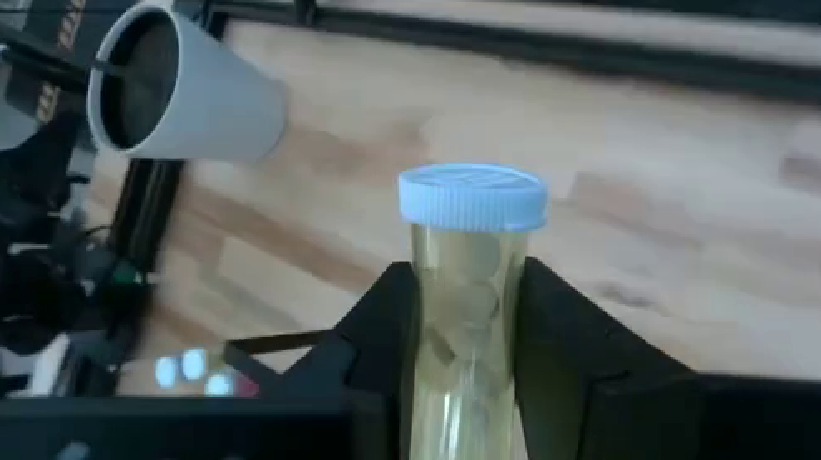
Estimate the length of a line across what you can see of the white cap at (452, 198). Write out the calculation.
Real size: about 2.6 cm
Opposite edges: (399, 198), (545, 198)
Size in the image = 545 - 399 = 146 px
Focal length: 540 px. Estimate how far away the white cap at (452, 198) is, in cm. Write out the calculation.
Depth = focal length * real size / size in the image = 540 * 2.6 / 146 = 9.6 cm
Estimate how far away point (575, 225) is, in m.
0.384
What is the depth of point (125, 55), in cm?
49.5
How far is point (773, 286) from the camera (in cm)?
32.0
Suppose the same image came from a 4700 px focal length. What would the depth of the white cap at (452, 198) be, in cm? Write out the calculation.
Depth = focal length * real size / size in the image = 4700 * 2.6 / 146 = 83.7 cm
